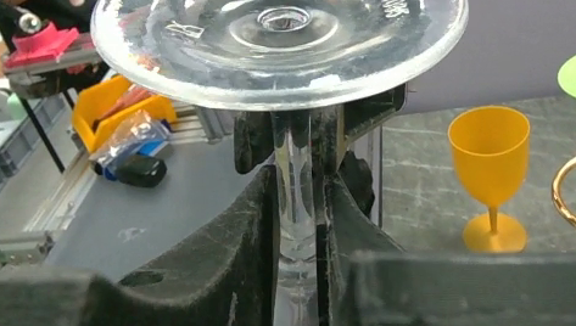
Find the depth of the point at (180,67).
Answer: The point at (180,67) lies at roughly 10.2 cm from the camera.
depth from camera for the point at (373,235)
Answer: Along the camera's viewing axis, the point at (373,235) is 9.1 cm out.
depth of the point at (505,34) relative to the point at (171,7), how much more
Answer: The extra depth of the point at (505,34) over the point at (171,7) is 64.9 cm.
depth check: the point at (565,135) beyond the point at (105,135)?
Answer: No.
